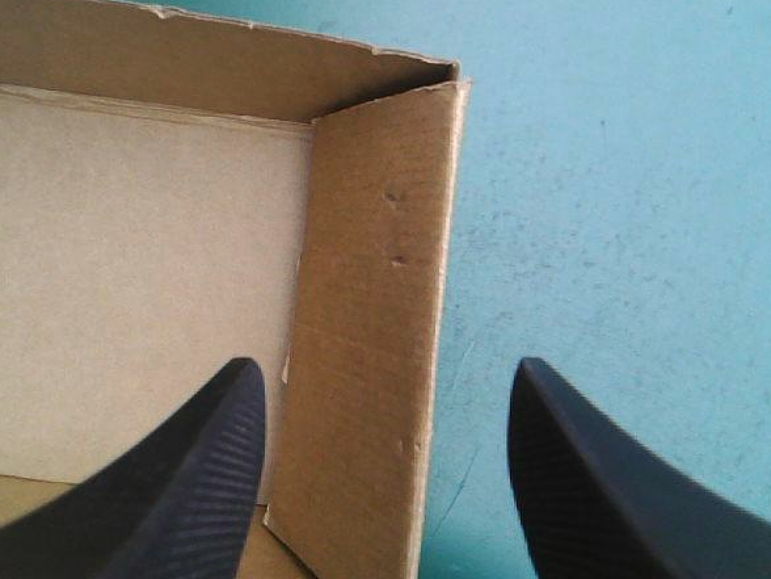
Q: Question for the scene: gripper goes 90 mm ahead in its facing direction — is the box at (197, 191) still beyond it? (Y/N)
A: Y
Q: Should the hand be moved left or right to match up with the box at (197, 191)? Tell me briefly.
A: With respect to the fingers, the box at (197, 191) is located on the left.
